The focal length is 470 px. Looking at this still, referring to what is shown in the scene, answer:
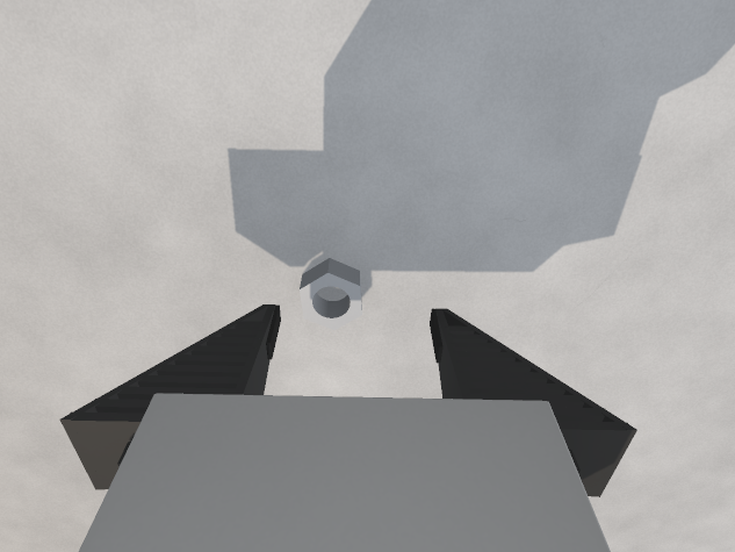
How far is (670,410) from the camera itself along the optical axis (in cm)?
19.4

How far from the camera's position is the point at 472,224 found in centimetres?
15.0

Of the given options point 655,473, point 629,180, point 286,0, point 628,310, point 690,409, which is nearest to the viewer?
point 286,0

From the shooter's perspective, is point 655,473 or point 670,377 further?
point 655,473

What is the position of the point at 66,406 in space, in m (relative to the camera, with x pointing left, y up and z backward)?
(0.118, -0.051, -0.184)

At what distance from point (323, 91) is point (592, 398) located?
156 millimetres

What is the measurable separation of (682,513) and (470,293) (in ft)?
0.577

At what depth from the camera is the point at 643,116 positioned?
13.4 centimetres

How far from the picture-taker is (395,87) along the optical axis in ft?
0.421

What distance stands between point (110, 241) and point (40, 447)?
10.9 cm

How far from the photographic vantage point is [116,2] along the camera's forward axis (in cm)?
11.7

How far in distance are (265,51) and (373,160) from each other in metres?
0.041

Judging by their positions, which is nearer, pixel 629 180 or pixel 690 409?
pixel 629 180

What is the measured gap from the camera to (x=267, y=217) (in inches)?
5.77

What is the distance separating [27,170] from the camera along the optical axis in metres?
0.137

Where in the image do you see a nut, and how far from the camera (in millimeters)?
[326, 308], 158 millimeters

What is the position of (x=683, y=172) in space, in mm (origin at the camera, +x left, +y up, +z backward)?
(-96, 31, -143)

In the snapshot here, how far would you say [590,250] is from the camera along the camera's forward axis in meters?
0.155
